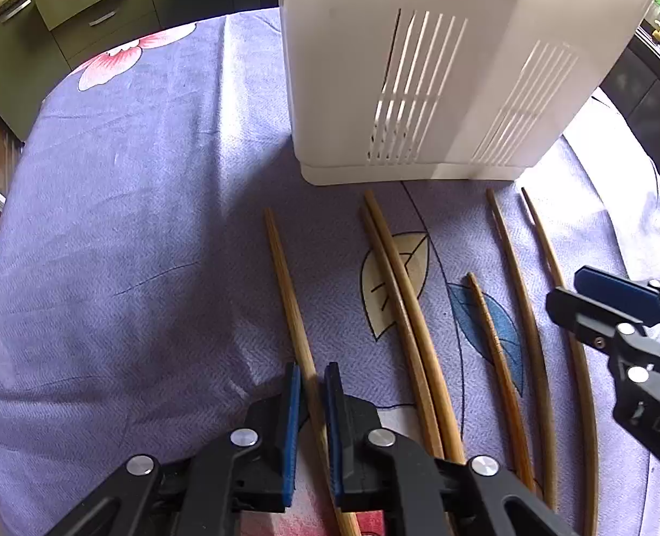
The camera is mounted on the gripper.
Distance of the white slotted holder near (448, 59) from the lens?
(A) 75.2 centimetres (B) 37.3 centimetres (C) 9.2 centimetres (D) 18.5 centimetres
(C) 9.2 centimetres
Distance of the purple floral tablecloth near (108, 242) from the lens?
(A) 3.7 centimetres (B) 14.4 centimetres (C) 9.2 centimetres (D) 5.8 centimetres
(B) 14.4 centimetres
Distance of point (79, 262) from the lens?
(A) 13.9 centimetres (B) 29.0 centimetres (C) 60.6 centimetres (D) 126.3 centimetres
(A) 13.9 centimetres
